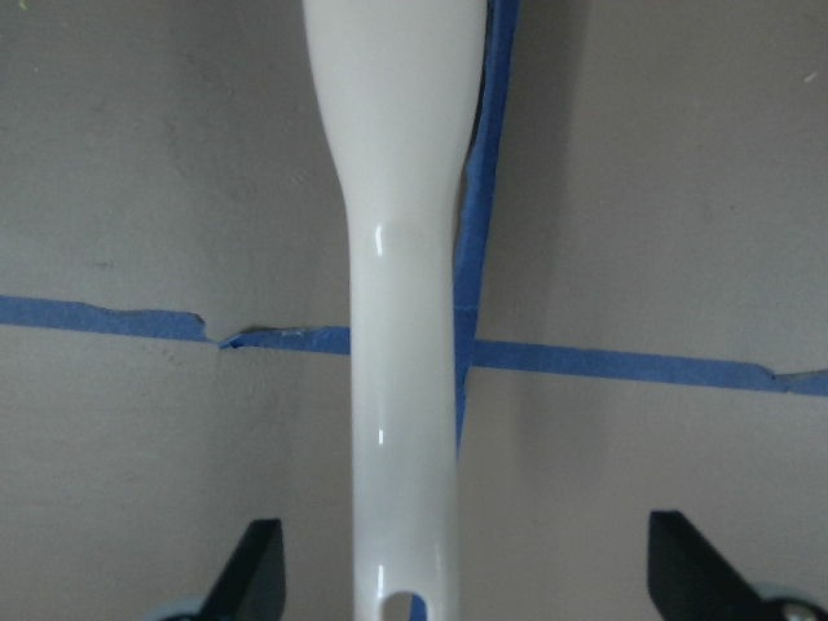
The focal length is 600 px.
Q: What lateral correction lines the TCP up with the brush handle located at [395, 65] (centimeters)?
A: 1.6 cm left
